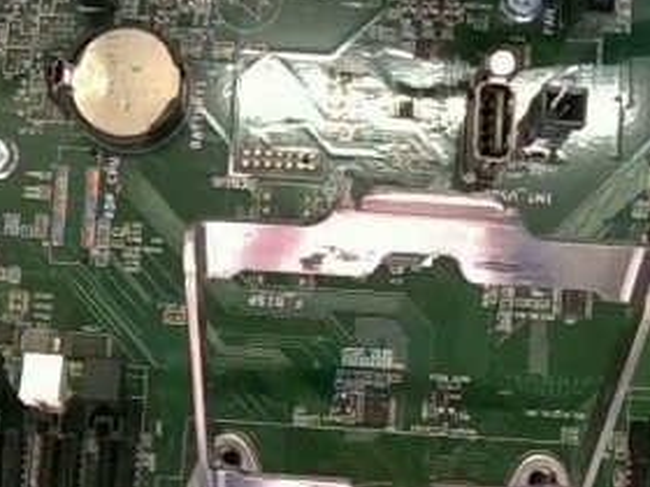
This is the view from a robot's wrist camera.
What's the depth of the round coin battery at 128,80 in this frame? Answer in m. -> 0.167 m.
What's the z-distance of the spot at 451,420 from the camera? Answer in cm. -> 16.4 cm.
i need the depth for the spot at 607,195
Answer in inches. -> 6.7 in.
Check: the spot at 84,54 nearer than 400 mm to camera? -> Yes.
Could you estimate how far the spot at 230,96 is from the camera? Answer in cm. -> 17.3 cm.
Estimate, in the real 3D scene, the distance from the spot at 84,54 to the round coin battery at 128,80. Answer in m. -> 0.010 m.
